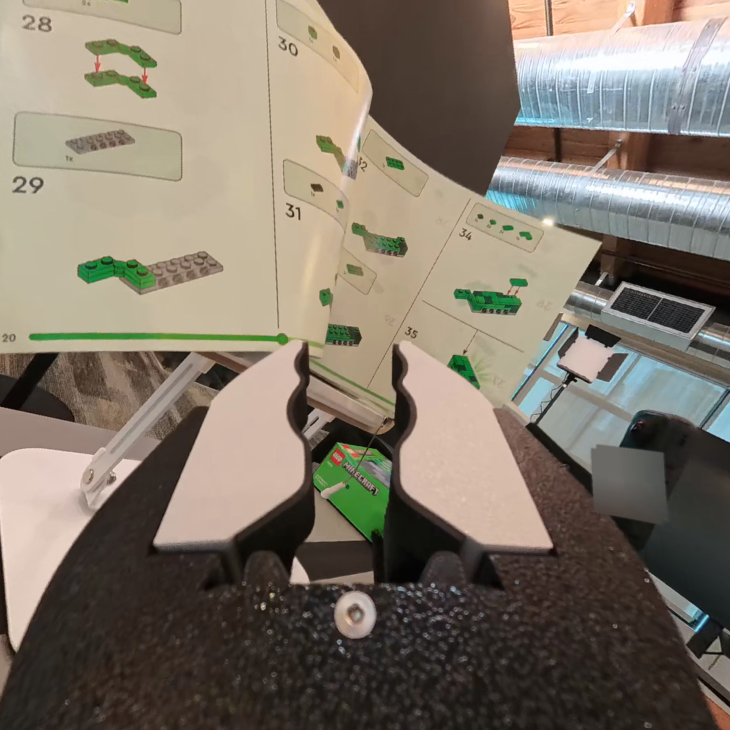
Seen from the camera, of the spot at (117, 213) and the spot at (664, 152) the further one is the spot at (664, 152).
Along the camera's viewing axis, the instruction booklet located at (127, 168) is 0.128 m out.
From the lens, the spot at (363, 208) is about 0.261 m away.
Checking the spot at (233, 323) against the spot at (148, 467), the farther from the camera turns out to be the spot at (233, 323).
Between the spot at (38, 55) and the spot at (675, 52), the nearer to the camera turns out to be the spot at (38, 55).
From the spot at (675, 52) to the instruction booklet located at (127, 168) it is 2.574 m.
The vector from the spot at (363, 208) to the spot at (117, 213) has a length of 0.174 m.
